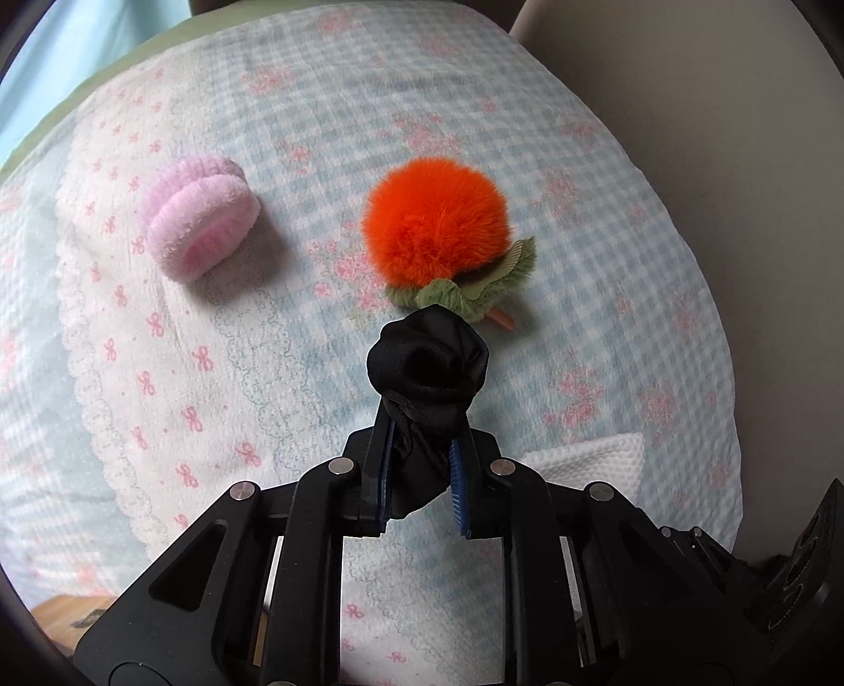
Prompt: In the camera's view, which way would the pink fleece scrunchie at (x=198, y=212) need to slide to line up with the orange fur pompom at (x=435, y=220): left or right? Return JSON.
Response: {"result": "right"}

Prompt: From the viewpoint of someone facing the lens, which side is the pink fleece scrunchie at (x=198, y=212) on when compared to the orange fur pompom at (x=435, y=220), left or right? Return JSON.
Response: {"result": "right"}

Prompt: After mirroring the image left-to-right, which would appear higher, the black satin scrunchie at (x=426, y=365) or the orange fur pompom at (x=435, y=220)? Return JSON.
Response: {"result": "the orange fur pompom"}

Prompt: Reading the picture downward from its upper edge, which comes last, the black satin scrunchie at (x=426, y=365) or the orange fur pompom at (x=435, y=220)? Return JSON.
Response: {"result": "the black satin scrunchie"}

